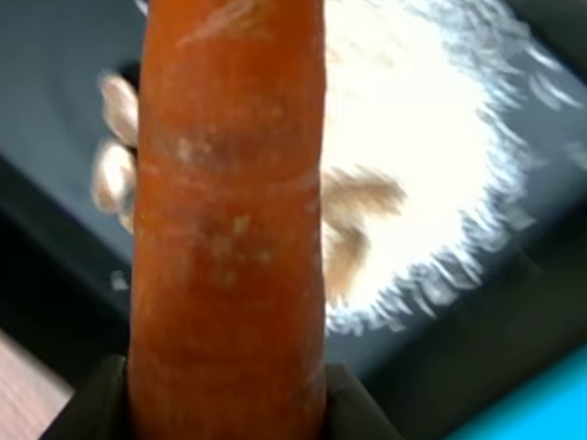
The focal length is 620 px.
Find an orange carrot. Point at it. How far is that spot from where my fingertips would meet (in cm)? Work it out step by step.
Where the fingertips would meet: at (218, 392), depth ~ 9.5 cm
Orange carrot: at (229, 292), depth ~ 6.8 cm
Forward = object depth - fingertip depth = 6.8 - 9.5 = -2.7 cm
Right of the fingertips ~ 0.1 cm
Down from the fingertips ~ -2.1 cm
Total distance = sqrt(forward**2 + right**2 + down**2) = sqrt((-2.7)**2 + 0.1**2 + (-2.1)**2) = 3.4 cm
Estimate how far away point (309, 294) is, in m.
0.07
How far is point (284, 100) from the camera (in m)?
0.07
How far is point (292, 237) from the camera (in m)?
0.07
